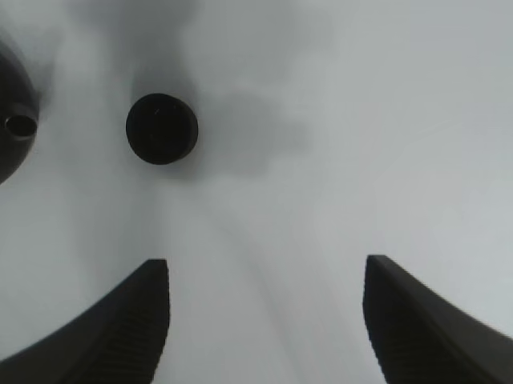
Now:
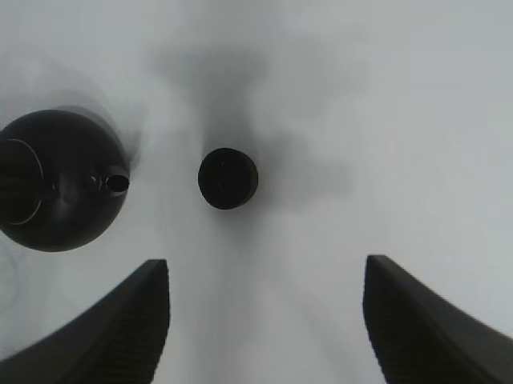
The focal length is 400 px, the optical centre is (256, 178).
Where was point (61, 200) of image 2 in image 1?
out of view
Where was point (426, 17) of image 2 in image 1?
out of view
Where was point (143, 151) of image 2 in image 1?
[56, 88]
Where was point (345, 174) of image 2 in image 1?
[295, 134]
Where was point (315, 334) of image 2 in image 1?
[249, 298]
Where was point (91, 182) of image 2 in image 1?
out of view
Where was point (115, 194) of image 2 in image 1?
[19, 138]
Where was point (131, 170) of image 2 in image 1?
[41, 109]
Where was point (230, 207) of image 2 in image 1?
[165, 162]
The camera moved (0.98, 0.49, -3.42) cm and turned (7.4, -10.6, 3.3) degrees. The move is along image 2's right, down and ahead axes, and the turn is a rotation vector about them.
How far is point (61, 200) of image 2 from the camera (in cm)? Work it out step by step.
Same point in image 1: out of view, so can't triangulate
Estimated depth ≈ 31.9 cm
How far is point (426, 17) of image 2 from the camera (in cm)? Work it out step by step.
Same point in image 1: out of view, so can't triangulate
Estimated depth ≈ 29.5 cm
